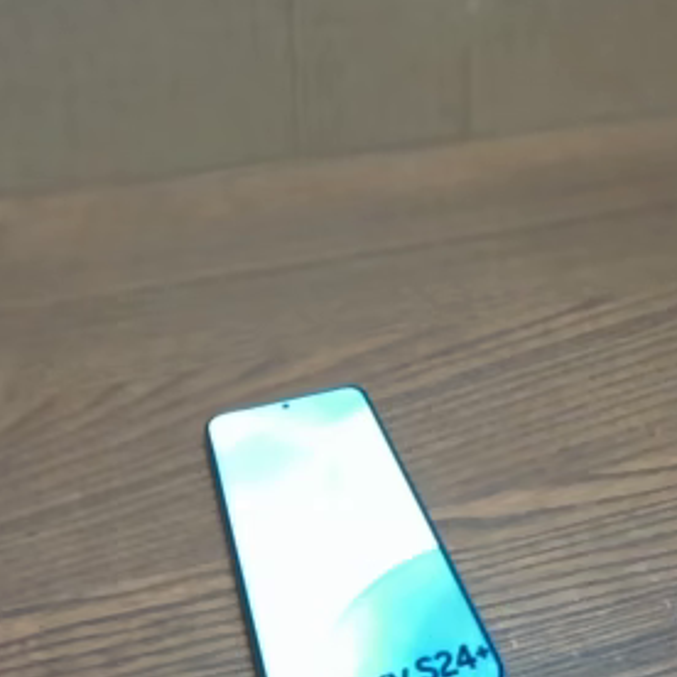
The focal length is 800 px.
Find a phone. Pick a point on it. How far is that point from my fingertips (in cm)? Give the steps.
Where the fingertips would meet: at (347, 539), depth ≈ 9.5 cm
Phone: at (366, 626), depth ≈ 26.6 cm
Ahead = object depth - fingertip depth = 26.6 - 9.5 = 17.1 cm
Right of the fingertips ≈ 0.5 cm
Down from the fingertips ≈ 9.0 cm
Total distance = sqrt(ahead^2 + right^2 + down^2) = sqrt(17.1^2 + 0.5^2 + 9.0^2) = 19.3 cm
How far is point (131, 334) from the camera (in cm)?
42.9
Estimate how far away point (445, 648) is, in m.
0.26
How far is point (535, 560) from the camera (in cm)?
29.9
